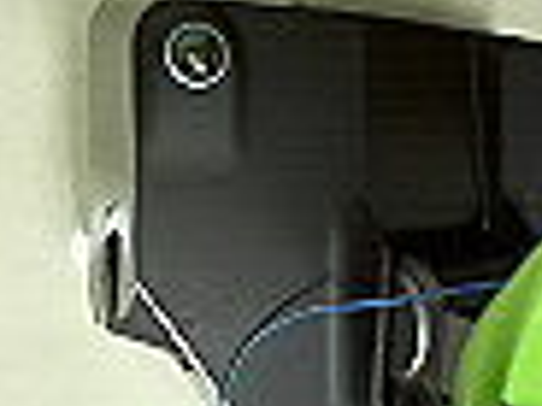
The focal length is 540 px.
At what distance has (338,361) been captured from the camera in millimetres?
531

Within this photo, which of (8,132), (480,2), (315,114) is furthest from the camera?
(480,2)

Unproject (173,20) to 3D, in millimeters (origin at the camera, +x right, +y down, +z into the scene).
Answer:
(-82, -158, 470)

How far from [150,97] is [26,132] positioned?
32.2cm

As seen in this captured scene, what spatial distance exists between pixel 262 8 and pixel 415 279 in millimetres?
292

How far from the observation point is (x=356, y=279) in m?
0.525

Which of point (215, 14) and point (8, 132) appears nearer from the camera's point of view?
point (215, 14)

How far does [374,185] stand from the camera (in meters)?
0.584

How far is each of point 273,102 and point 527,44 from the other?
34.9 cm

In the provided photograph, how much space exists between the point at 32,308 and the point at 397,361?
50.4cm

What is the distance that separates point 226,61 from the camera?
1.584ft

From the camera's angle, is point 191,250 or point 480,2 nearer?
point 191,250

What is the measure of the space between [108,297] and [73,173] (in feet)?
0.868

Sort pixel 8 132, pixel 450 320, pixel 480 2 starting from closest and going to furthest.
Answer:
pixel 450 320, pixel 8 132, pixel 480 2

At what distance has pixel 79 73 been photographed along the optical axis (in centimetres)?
72.7

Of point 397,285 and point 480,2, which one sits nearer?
point 397,285

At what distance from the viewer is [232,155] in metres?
0.499

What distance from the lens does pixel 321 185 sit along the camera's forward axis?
0.523 metres

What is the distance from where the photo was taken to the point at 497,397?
0.563ft

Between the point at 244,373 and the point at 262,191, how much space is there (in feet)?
0.553

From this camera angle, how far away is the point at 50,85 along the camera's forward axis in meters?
0.720

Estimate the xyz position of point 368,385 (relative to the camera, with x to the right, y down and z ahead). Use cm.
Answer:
(9.7, 18.0, 52.9)

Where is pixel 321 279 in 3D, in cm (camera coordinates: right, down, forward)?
(5.0, 7.5, 52.5)
